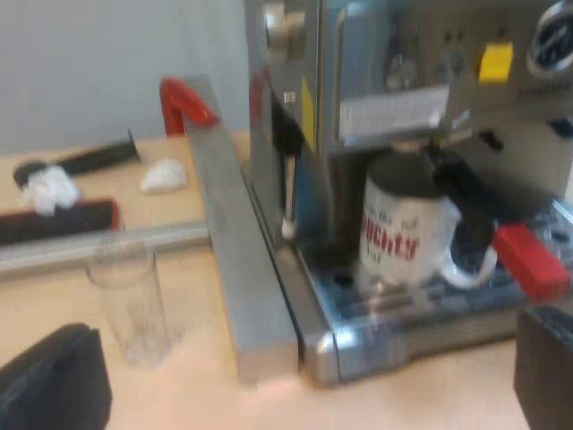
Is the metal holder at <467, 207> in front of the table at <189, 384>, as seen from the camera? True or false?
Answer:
true
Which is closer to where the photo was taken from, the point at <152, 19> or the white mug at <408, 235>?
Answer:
the white mug at <408, 235>
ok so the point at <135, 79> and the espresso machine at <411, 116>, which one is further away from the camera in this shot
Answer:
the point at <135, 79>
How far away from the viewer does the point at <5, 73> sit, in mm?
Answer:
814 mm
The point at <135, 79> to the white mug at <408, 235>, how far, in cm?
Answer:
60.0 cm
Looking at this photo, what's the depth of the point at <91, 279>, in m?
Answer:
0.409 m
